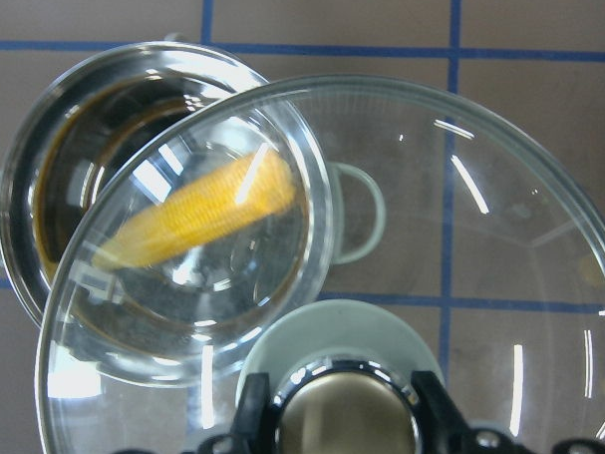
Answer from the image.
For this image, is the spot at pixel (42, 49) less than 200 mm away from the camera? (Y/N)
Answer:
N.
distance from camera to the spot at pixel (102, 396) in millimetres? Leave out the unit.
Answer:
219
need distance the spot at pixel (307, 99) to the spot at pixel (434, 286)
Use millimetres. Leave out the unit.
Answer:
286
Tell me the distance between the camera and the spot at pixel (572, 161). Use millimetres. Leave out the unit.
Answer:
435
